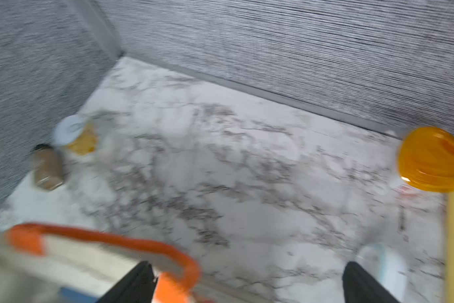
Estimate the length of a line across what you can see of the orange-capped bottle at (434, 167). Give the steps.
True size ≈ 9.0 cm
Edge pixels: (425, 190), (450, 133)
Apparent size = √((450 - 425)² + (190 - 133)²) = 62 px
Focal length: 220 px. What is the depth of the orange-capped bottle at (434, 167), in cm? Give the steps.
Distance from the camera = focal length × true size / apparent size = 220 × 9.0 / 62 = 31.9 cm
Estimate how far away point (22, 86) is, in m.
0.529
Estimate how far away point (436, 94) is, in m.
0.344
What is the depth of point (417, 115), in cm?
38.8
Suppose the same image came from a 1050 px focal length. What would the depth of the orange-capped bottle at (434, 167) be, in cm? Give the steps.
Distance from the camera = focal length × true size / apparent size = 1050 × 9.0 / 62 = 152.4 cm
